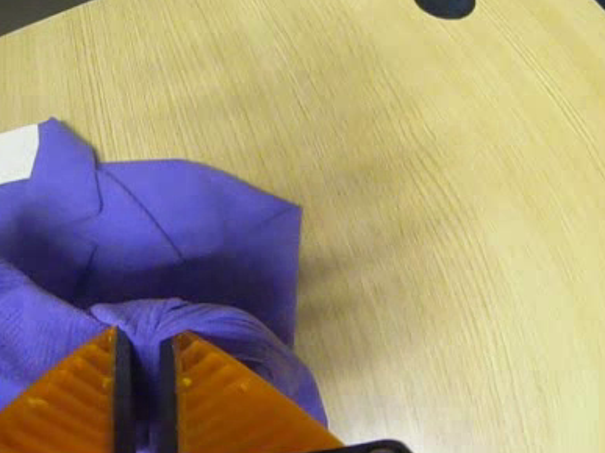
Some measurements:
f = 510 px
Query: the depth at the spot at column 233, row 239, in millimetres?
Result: approx. 303 millimetres
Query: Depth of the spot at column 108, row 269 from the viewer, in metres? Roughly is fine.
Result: approx. 0.30 metres
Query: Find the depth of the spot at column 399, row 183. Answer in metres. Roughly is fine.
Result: approx. 0.32 metres
